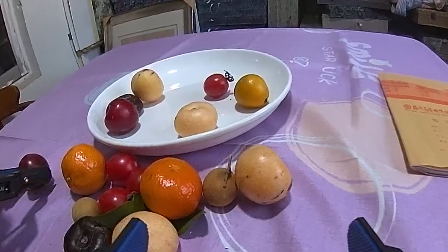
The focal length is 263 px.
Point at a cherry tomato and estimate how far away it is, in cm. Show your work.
Pixel: (216, 85)
Opposite edges: (203, 90), (228, 83)
Size in pixels = √((228 − 203)² + (90 − 83)²) = 26 px
True size ≈ 3.3 cm
Depth = focal length × true size / size in pixels = 263 × 3.3 / 26 = 33.4 cm
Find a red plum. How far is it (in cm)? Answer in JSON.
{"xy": [122, 117], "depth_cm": 26.2}
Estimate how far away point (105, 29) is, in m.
1.370
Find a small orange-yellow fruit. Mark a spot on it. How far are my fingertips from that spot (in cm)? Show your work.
Where the fingertips would meet: pixel (248, 222), depth ≈ 12.9 cm
Small orange-yellow fruit: pixel (251, 91), depth ≈ 27.8 cm
Forward = object depth − fingertip depth = 27.8 − 12.9 = 14.9 cm
Right of the fingertips ≈ 0.4 cm
Down from the fingertips ≈ -10.0 cm
Total distance = √(forward² + right² + down²) = √(14.9² + 0.4² + (-10.0)²) = 17.9 cm
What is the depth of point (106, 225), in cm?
16.5
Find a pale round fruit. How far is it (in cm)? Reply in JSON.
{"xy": [159, 245], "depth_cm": 14.9}
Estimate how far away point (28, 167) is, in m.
0.199
